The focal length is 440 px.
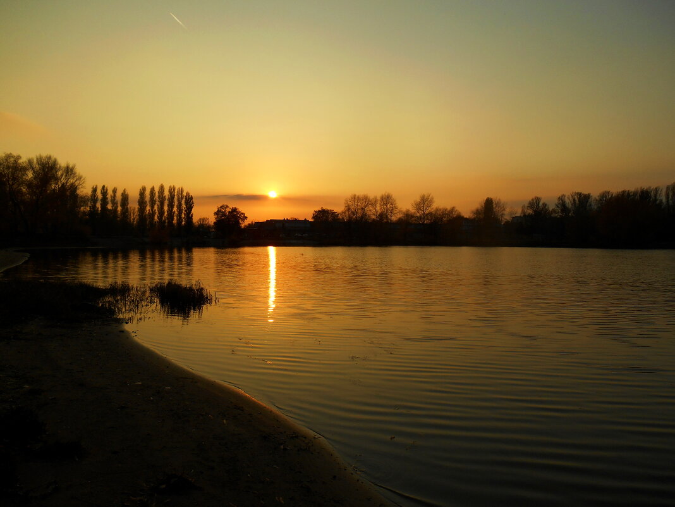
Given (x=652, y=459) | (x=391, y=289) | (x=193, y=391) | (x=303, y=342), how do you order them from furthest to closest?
(x=391, y=289) > (x=303, y=342) > (x=193, y=391) > (x=652, y=459)

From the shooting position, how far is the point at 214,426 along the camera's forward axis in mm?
5840

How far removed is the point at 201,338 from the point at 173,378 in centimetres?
435

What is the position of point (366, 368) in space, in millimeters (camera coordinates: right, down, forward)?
(608, 2379, 9141)

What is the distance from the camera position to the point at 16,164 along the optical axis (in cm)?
6956

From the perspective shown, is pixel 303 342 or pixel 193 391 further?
pixel 303 342

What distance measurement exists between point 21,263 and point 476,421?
43.2 meters

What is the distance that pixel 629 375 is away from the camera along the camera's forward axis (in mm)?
8734

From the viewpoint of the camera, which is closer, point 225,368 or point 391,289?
point 225,368

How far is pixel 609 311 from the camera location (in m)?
16.8

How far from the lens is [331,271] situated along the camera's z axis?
36.3m

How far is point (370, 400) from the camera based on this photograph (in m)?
7.31

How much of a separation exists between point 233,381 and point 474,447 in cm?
457

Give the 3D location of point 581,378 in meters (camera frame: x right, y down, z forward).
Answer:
(4.73, 2.42, 8.58)

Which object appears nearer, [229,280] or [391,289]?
[391,289]

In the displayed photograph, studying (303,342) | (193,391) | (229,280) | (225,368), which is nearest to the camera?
(193,391)

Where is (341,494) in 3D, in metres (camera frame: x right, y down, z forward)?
(0.04, 2.46, 4.52)

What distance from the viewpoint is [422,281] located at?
91.5 ft

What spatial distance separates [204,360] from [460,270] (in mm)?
30749

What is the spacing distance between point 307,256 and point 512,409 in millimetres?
56942

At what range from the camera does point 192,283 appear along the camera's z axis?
26062mm

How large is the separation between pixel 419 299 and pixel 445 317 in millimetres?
4549

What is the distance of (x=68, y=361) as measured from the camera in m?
8.31
